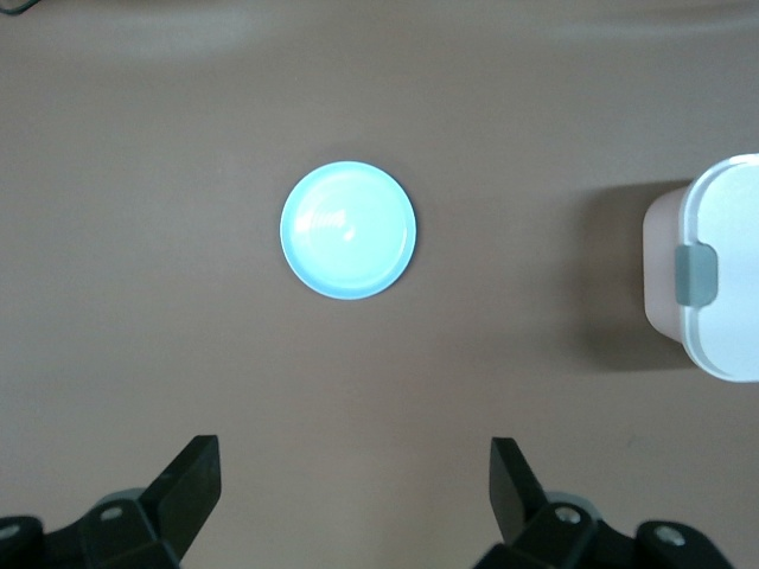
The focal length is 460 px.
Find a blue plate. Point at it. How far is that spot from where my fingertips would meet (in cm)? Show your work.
Where the fingertips would meet: at (354, 463), depth ≈ 16.4 cm
Blue plate: at (349, 222), depth ≈ 63.0 cm
Ahead = object depth − fingertip depth = 63.0 − 16.4 = 46.6 cm
Right of the fingertips ≈ -3.6 cm
Down from the fingertips ≈ -15.4 cm
Straight-line distance = √(ahead² + right² + down²) = √(46.6² + (-3.6)² + (-15.4)²) = 49.2 cm
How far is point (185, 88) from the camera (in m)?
0.634
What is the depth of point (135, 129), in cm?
64.3
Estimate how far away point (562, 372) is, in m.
0.647
